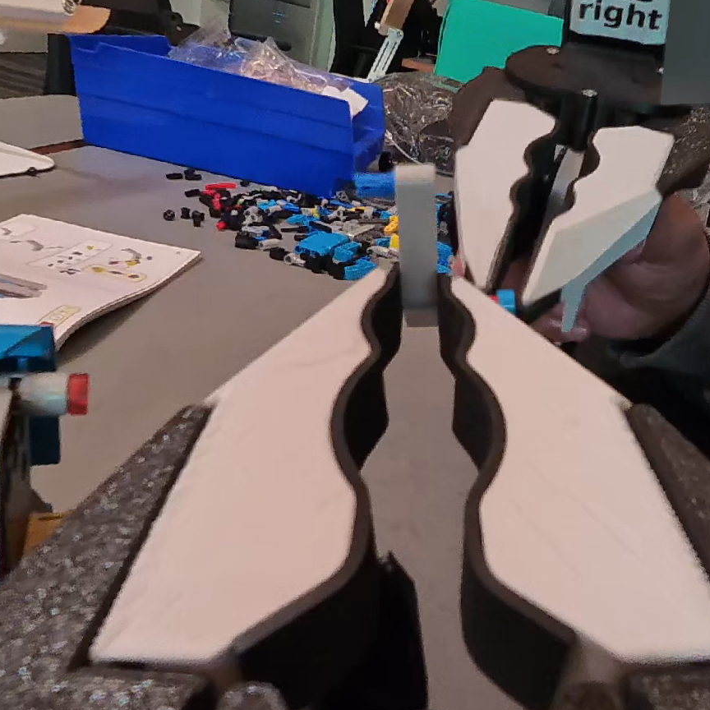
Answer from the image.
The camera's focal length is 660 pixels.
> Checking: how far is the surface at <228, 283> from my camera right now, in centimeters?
Looks like 45.9 centimeters.
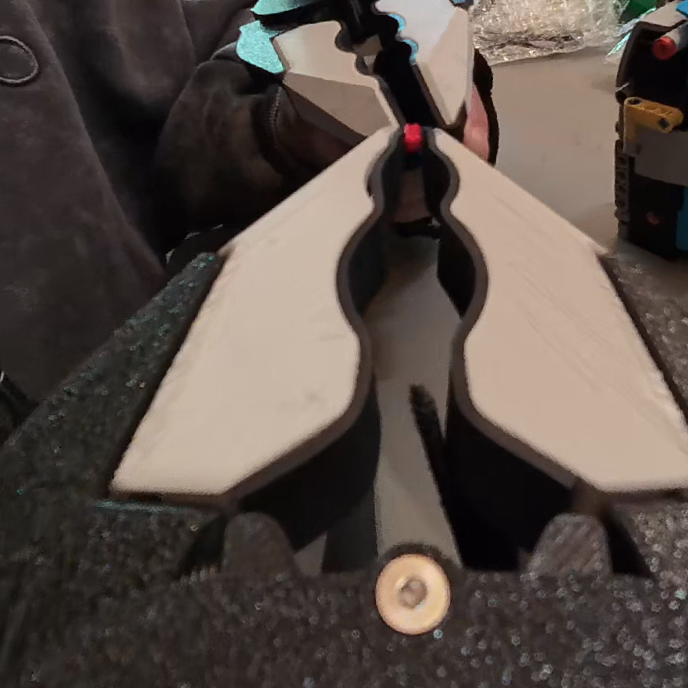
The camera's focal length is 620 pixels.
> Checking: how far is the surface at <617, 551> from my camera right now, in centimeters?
Looks like 6.4 centimeters.
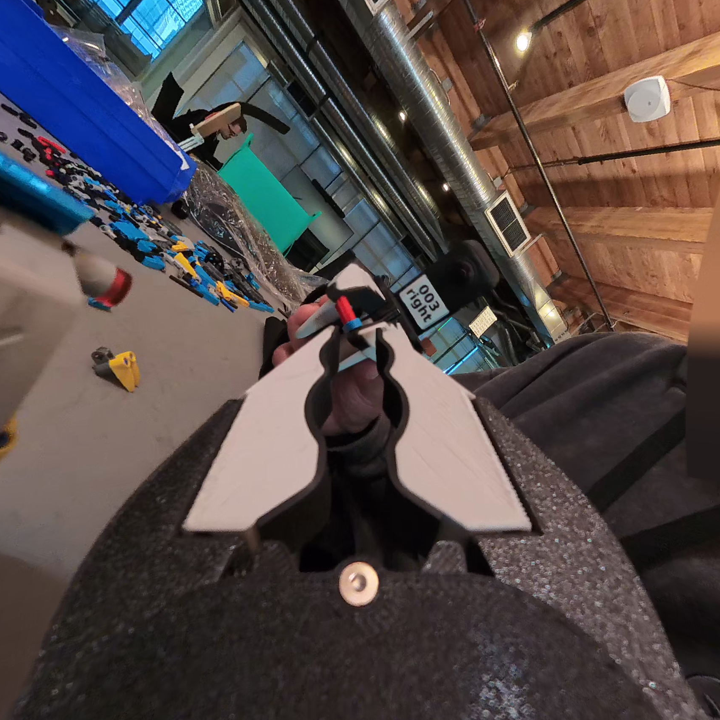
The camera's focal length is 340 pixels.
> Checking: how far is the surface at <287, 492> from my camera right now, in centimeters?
Looks like 6.9 centimeters.
